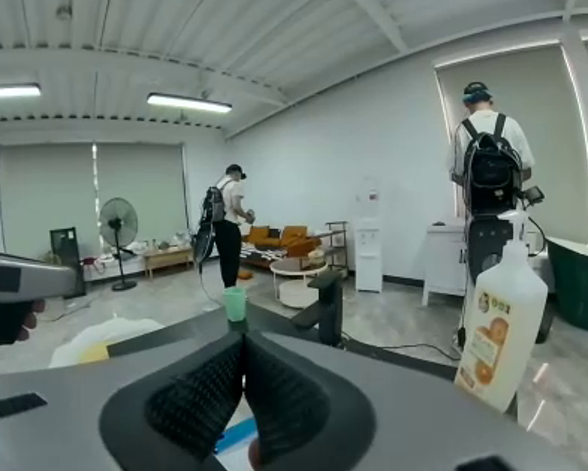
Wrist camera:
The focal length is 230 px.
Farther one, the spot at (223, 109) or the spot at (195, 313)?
spot at (223, 109)
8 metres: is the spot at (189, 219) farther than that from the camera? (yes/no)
No
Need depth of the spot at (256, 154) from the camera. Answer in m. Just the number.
4.39
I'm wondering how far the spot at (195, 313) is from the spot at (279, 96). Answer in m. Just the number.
3.54
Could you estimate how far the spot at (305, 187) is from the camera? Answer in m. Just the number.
3.76
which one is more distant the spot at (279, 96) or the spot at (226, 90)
spot at (279, 96)
